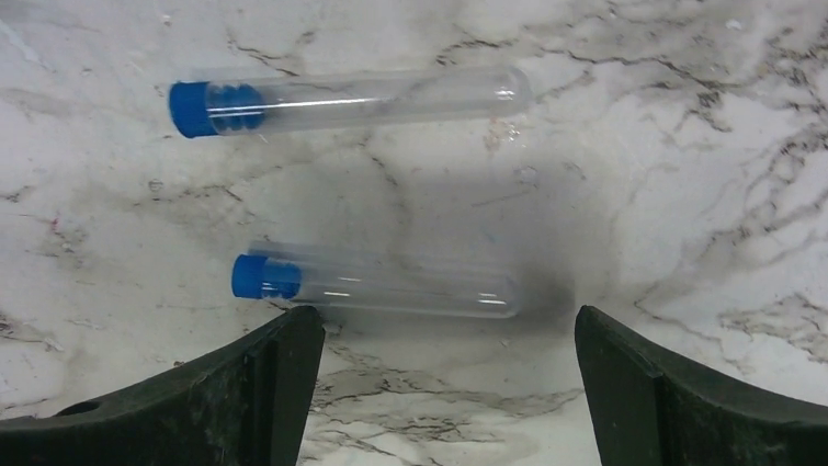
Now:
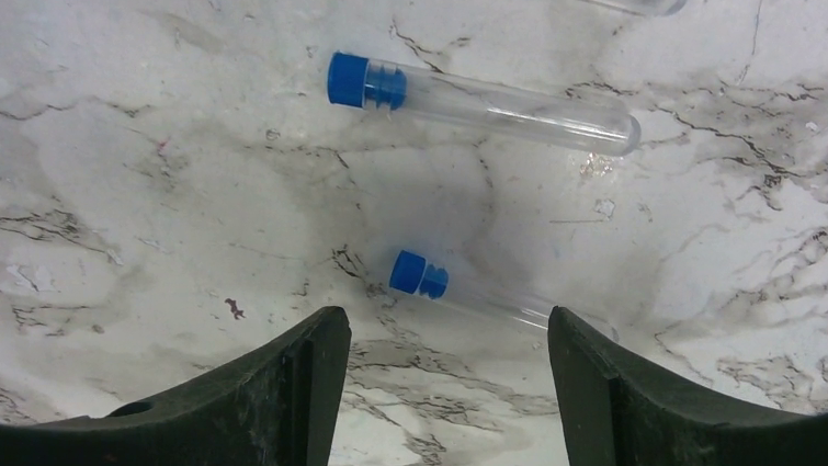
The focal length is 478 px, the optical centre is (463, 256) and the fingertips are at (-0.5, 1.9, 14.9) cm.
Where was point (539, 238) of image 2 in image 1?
[466, 226]
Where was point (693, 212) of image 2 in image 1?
[629, 157]
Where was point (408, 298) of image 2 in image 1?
[353, 321]
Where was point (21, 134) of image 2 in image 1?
out of view
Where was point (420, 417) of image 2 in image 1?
[411, 442]
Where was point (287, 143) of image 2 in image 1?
[173, 190]
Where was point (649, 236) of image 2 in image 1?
[588, 195]
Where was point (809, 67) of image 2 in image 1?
out of view
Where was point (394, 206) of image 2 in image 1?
[302, 229]
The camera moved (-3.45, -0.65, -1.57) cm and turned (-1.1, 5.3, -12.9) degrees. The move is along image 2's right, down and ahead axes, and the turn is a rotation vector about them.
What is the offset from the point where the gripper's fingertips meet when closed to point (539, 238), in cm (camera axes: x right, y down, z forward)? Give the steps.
Match in image 1: (466, 226)
Lens distortion: small
Without the rotation = (466, 226) rotated by (1.1, -5.3, 12.9) degrees = (430, 213)
Parallax in x = 430 - 539 = -109 px
Pixels from centre = 430 - 463 = -33 px
Depth = (focal length * move right - pixels from centre * move ahead) / parallax = (478 * (-3.45) - (-33) * (-1.57)) / (-109) = (-1649.1 - 51.81) / (-109) = -1700.91 / (-109) = 15.6 cm
Right of the camera = (x - centre x) * depth / focal length = (539 - 463) * 15.6 / 478 = 2.5 cm
Down from the camera = (y - centre y) * depth / focal length = (238 - 256) * 15.6 / 478 = -0.6 cm
From the fingertips = (right, down, depth) - fingertips = (2.5, -0.6, 15.6) - (-0.5, 1.9, 14.9) = (3.0, -2.5, 0.7) cm
Between the fingers? no
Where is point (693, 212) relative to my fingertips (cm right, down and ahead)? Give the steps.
Match in image 1: (629, 157)
Lens distortion: small
Without the rotation = (629, 157) rotated by (1.1, -5.3, 12.9) degrees = (600, 184)
Parallax in x = 600 - 693 = -93 px
Pixels from centre = 600 - 463 = 137 px
Depth = (focal length * move right - pixels from centre * move ahead) / parallax = (478 * (-3.45) - 137 * (-1.57)) / (-93) = (-1649.1 - (-215.09)) / (-93) = -1434.01 / (-93) = 15.4 cm
Right of the camera = (x - centre x) * depth / focal length = (693 - 463) * 15.4 / 478 = 7.4 cm
Down from the camera = (y - centre y) * depth / focal length = (212 - 256) * 15.4 / 478 = -1.4 cm
From the fingertips = (right, down, depth) - fingertips = (7.4, -1.4, 15.4) - (-0.5, 1.9, 14.9) = (7.9, -3.3, 0.5) cm
Between the fingers? no
